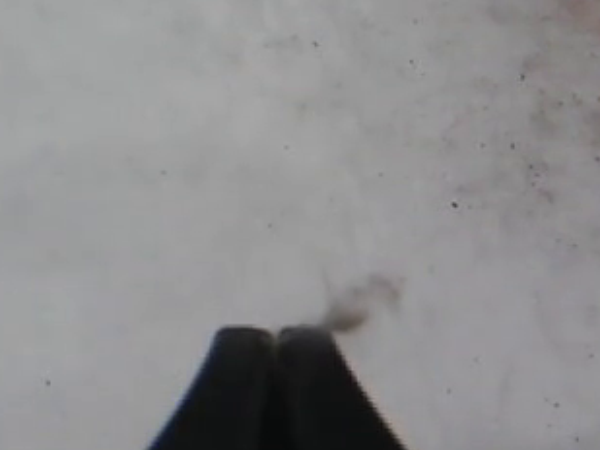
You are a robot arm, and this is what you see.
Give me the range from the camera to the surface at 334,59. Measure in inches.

10.9 inches

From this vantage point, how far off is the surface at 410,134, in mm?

262 millimeters

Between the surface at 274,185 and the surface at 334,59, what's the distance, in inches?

2.0 inches

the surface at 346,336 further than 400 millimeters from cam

Nope

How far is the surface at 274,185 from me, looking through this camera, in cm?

24.8 centimeters

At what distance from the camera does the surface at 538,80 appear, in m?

0.279 meters

